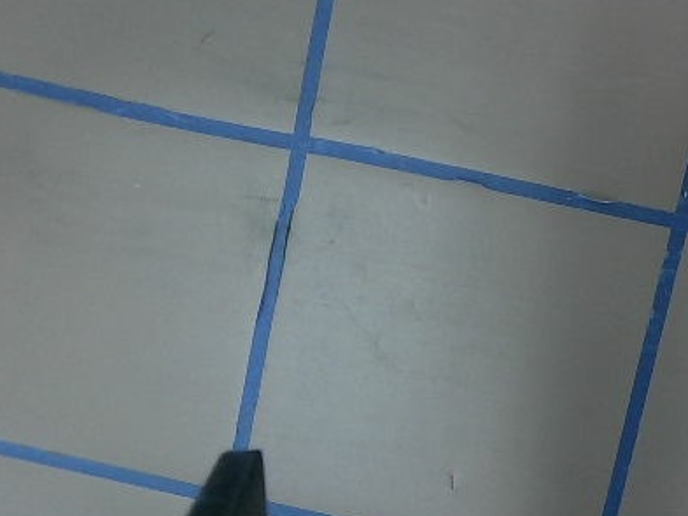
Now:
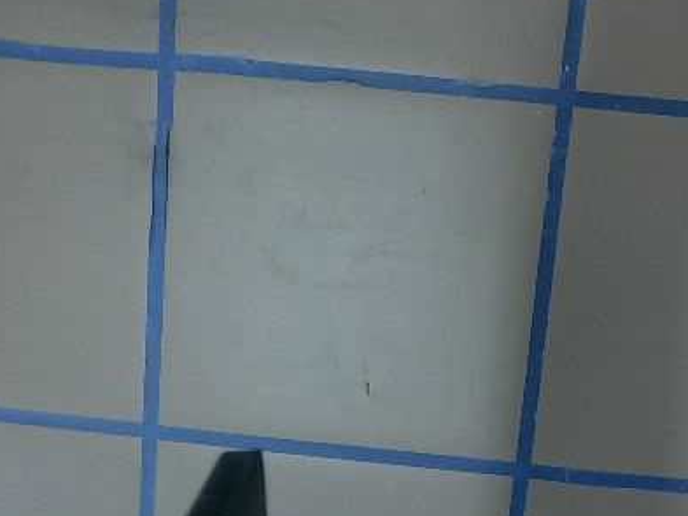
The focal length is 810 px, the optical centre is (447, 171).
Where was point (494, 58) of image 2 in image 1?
[616, 177]
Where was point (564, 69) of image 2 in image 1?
[683, 194]
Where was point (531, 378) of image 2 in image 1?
[613, 489]
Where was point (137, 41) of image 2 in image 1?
[274, 120]
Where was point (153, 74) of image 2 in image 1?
[285, 153]
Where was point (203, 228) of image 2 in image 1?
[313, 306]
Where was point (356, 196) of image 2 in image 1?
[465, 293]
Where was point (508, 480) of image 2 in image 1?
out of view
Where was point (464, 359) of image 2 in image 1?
[551, 463]
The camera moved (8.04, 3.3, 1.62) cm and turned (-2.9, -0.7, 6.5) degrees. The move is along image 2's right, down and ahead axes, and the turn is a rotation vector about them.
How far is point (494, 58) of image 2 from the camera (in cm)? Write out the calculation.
Match in image 1: (616, 177)
Lens distortion: small
Corrected for the turn = (616, 177) rotated by (2.9, 0.7, -6.5) degrees = (624, 116)
Parallax in x = 624 - 494 = 130 px
Pixels from centre = 624 - 447 = 177 px
Depth = (focal length * move right - pixels from centre * move ahead) / parallax = (810 * 8.04 - 177 * 1.62) / 130 = (6512.4 - 286.74) / 130 = 6225.66 / 130 = 47.9 cm
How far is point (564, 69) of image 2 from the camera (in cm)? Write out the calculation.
Match in image 1: (683, 194)
Lens distortion: small
Corrected for the turn = (683, 194) rotated by (2.9, 0.7, -6.5) degrees = (693, 126)
Parallax in x = 693 - 564 = 129 px
Pixels from centre = 693 - 447 = 246 px
Depth = (focal length * move right - pixels from centre * move ahead) / parallax = (810 * 8.04 - 246 * 1.62) / 129 = (6512.4 - 398.52) / 129 = 6113.88 / 129 = 47.4 cm
